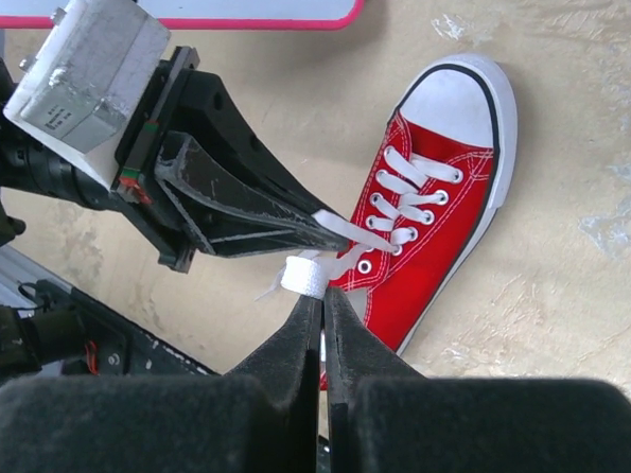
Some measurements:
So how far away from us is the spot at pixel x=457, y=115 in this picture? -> The depth is 281 mm.
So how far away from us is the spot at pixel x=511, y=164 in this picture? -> The depth is 289 mm.
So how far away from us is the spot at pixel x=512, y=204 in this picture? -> The depth is 311 mm.
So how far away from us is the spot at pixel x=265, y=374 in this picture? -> The depth is 78 mm.
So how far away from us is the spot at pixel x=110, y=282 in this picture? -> The depth is 567 mm.
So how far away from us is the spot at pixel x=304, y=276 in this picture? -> The depth is 137 mm.
